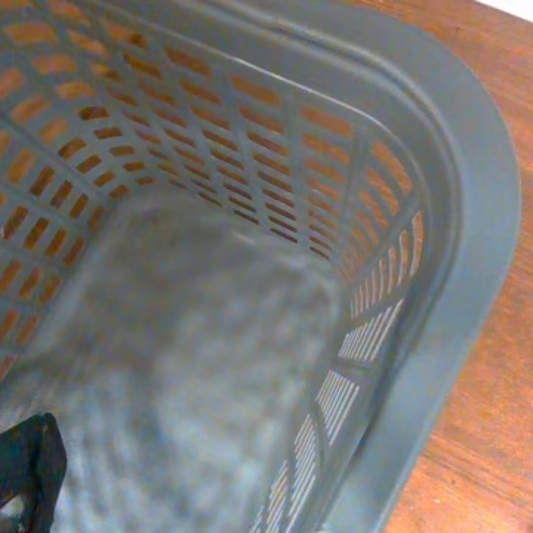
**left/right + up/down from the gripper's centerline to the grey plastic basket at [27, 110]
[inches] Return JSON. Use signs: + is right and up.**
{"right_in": -6.8, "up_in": 1.1}

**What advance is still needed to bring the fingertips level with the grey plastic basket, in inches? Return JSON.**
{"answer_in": 9.5}

